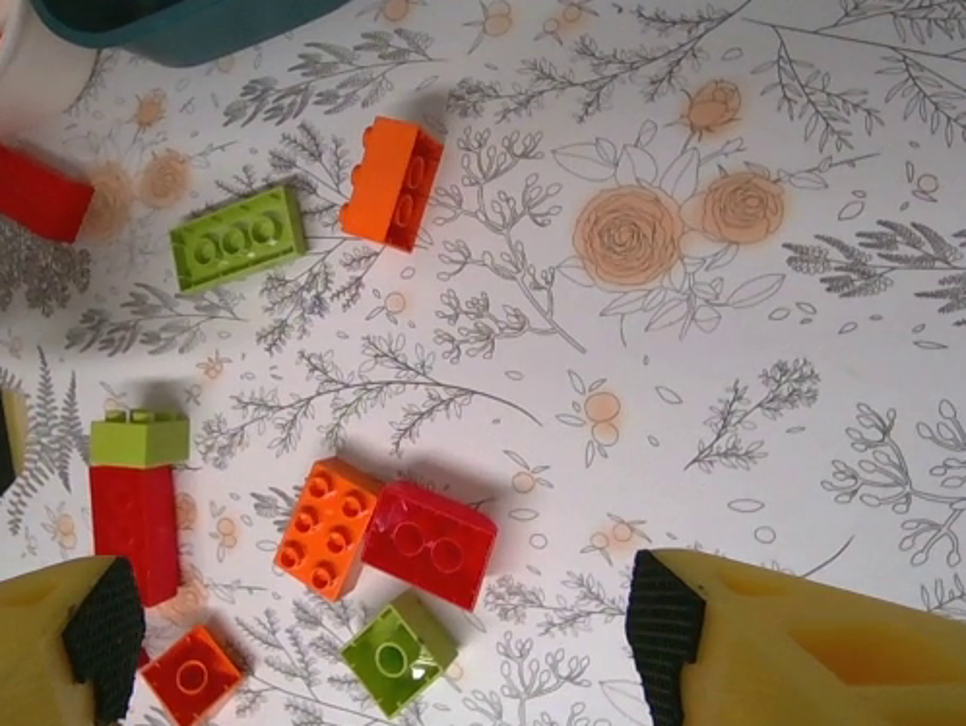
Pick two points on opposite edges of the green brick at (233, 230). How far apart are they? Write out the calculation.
Real size ≈ 3.4 cm
Endpoints: (225, 206), (248, 274)
Size in the image = √((248 - 225)² + (274 - 206)²) = 72 px
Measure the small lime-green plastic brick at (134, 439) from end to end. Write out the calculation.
Real size ≈ 4.3 cm
Endpoints: (92, 439), (189, 439)
Size in the image = 189 - 92 = 97 px
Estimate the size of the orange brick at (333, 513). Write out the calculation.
Real size ≈ 5.0 cm
Endpoints: (305, 582), (352, 468)
Size in the image = √((352 - 305)² + (582 - 468)²) = 123 px
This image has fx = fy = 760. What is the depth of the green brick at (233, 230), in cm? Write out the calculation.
Depth = focal length · real size / size in the image = 760 · 3.4 / 72 = 35.9 cm
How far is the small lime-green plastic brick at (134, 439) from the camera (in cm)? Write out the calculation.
Depth = focal length · real size / size in the image = 760 · 4.3 / 97 = 33.7 cm
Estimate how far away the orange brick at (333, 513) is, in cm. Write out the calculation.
Depth = focal length · real size / size in the image = 760 · 5.0 / 123 = 30.9 cm
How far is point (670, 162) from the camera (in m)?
0.28
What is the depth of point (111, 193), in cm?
38.9
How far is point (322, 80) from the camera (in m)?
0.34
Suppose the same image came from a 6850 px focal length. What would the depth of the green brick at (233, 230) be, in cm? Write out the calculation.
Depth = focal length · real size / size in the image = 6850 · 3.4 / 72 = 323.5 cm
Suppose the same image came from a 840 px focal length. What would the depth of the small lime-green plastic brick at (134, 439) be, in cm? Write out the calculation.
Depth = focal length · real size / size in the image = 840 · 4.3 / 97 = 37.2 cm
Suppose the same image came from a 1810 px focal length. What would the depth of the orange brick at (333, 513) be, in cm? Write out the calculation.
Depth = focal length · real size / size in the image = 1810 · 5.0 / 123 = 73.6 cm
